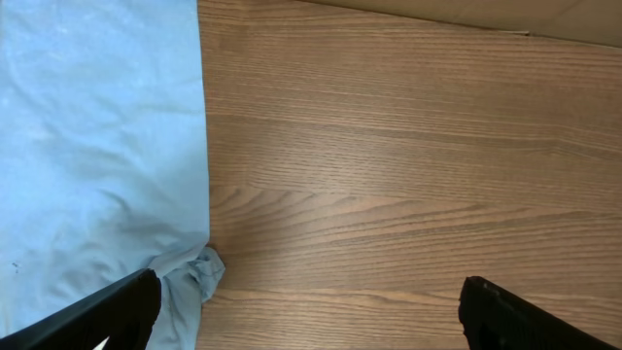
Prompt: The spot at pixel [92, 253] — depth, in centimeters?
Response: Somewhere near 33.7cm.

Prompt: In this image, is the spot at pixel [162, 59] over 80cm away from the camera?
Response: No

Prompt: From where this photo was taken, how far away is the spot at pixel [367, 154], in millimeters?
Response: 419mm.

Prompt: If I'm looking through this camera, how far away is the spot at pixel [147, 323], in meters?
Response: It's 0.089m away.

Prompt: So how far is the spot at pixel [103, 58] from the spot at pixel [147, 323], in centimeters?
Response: Just about 38.5cm.

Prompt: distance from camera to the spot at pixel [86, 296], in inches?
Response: That's 12.9in.

